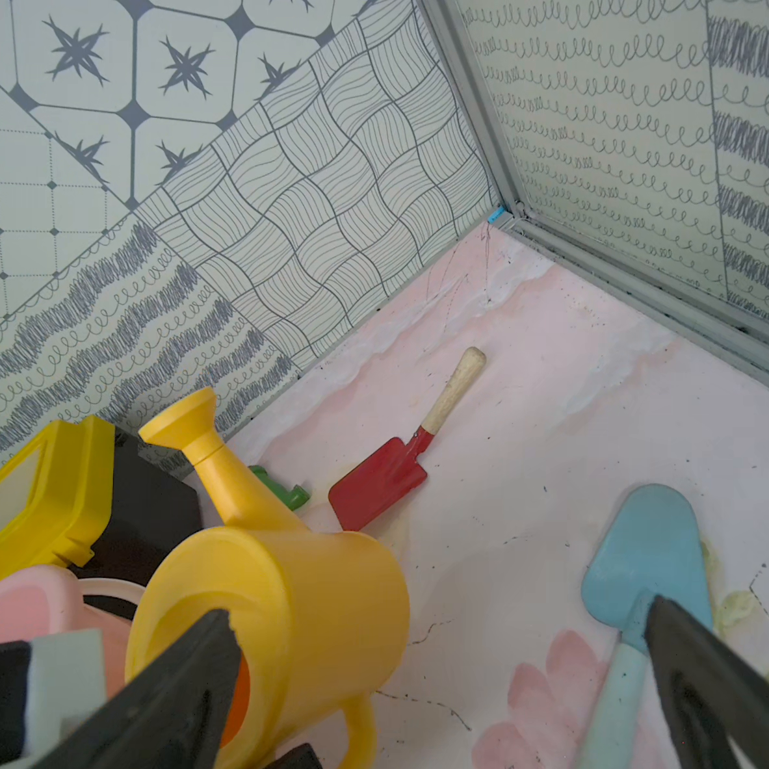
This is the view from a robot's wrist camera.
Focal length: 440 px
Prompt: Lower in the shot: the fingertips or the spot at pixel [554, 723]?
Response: The spot at pixel [554, 723].

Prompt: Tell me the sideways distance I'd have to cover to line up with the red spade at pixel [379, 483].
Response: 0.059 meters to the left.

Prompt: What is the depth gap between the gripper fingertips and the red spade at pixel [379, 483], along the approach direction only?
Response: 0.280 meters.

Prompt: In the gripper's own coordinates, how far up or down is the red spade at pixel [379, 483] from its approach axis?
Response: 0.188 meters down.

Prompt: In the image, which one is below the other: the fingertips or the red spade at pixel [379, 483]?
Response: The fingertips.

